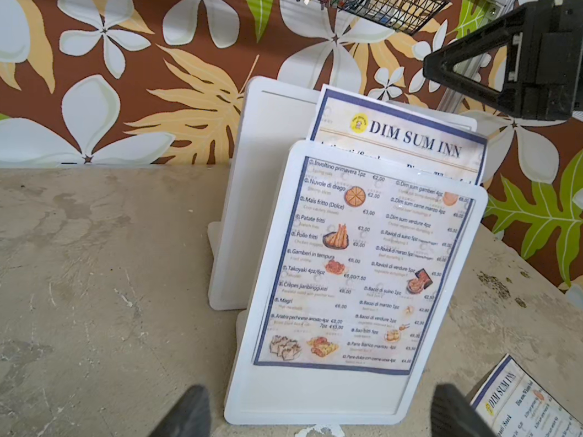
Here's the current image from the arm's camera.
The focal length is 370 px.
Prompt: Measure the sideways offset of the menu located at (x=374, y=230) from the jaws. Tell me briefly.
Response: 1.4 inches right, roughly.

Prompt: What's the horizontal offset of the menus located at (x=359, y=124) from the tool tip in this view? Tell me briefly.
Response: Should be 0.9 inches right.

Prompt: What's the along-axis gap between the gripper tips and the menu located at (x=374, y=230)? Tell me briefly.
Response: Still 6.8 inches.

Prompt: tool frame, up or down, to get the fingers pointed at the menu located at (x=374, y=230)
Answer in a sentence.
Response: The gripper should go down.

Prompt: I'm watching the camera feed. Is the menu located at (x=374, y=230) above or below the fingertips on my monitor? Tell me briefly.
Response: In the picture, the menu located at (x=374, y=230) is above the fingertips.

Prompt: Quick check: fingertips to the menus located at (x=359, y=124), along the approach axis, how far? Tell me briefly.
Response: The menus located at (x=359, y=124): 7.4 inches.

